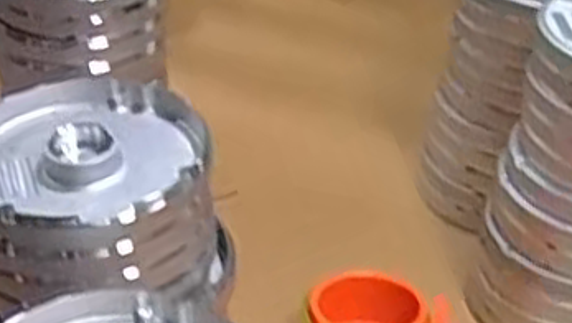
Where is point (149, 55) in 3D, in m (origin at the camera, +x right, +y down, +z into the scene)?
(-0.102, -0.080, 0.825)

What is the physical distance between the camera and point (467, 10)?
0.85 m

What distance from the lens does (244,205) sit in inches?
42.74

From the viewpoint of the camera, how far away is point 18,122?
0.62 metres

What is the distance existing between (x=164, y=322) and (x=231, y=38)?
2.299ft

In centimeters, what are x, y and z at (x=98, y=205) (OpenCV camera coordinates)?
(-9.5, 2.2, 55.7)

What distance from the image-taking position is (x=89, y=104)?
63.3 centimetres

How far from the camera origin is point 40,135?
1.981ft

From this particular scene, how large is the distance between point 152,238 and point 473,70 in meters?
0.40

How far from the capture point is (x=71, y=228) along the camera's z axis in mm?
530

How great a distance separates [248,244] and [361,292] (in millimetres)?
310

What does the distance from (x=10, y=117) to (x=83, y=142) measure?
53 millimetres

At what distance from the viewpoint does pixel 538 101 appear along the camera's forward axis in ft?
2.46

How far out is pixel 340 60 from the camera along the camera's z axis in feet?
4.03

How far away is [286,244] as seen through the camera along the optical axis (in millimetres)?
1082

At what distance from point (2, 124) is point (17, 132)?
0.01 meters

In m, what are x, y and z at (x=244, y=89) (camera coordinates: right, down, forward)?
(-0.043, -0.075, 1.159)

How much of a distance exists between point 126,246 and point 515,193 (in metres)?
0.32
